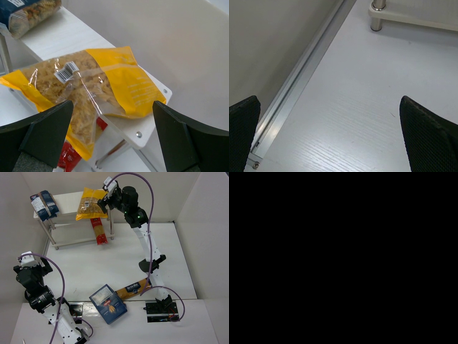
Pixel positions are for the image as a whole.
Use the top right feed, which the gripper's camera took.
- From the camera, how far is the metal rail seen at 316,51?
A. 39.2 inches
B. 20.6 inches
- B
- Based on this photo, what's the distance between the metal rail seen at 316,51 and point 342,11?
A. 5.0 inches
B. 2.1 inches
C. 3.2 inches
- A
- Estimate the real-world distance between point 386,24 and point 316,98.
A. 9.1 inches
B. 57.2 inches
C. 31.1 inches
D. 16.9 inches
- A
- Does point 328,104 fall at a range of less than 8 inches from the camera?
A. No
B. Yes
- A
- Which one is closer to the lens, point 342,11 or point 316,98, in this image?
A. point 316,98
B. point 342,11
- A
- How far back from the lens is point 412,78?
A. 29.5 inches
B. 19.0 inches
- B
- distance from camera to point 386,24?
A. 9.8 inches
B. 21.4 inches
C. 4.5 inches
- B
